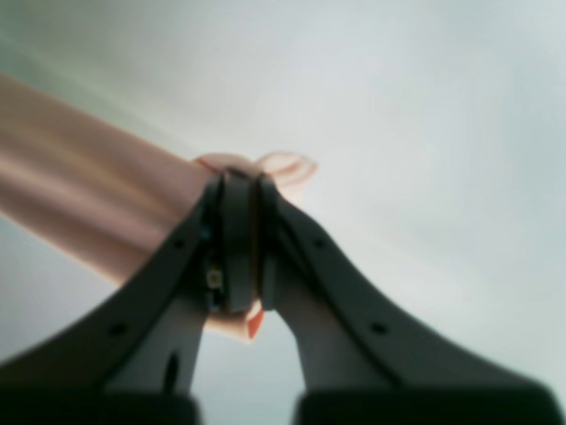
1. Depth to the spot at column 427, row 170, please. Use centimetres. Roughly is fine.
That's 65cm.
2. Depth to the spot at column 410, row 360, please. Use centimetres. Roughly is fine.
That's 5cm.
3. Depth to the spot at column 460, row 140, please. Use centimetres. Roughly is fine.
That's 63cm.
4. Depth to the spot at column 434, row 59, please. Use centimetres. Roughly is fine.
That's 58cm.
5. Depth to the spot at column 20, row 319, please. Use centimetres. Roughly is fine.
That's 47cm.
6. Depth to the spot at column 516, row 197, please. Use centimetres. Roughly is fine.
That's 65cm.
